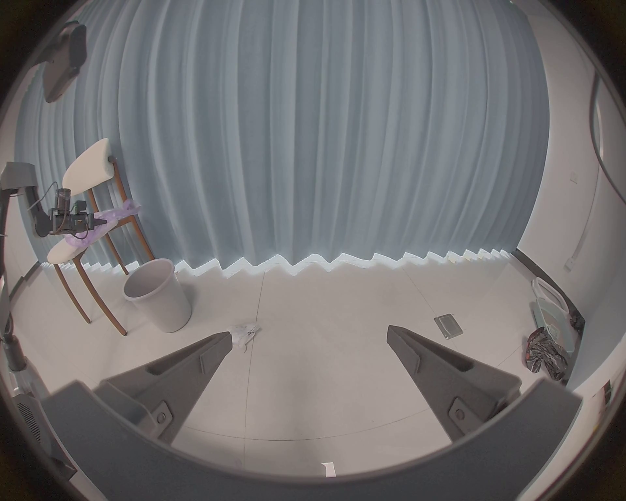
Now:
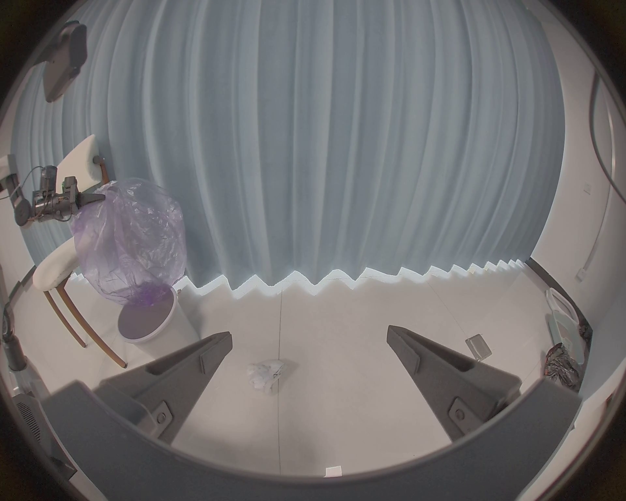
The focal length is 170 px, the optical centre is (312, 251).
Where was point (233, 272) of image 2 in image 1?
[223, 253]
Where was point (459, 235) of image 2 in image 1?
[431, 222]
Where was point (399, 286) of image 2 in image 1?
[374, 271]
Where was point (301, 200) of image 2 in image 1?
[278, 192]
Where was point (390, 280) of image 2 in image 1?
[365, 264]
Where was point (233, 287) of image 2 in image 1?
[223, 267]
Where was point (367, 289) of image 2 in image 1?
[342, 272]
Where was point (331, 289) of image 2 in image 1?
[308, 271]
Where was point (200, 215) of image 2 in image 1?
[196, 206]
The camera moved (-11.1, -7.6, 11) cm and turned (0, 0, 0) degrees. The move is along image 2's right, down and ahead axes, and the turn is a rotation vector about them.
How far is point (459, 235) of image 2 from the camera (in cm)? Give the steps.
Match in image 1: (431, 222)
Lens distortion: too large to triangulate
Estimated depth: about 74.0 cm
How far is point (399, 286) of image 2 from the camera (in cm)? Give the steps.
Match in image 1: (374, 271)
Lens distortion: too large to triangulate
Estimated depth: about 81.4 cm
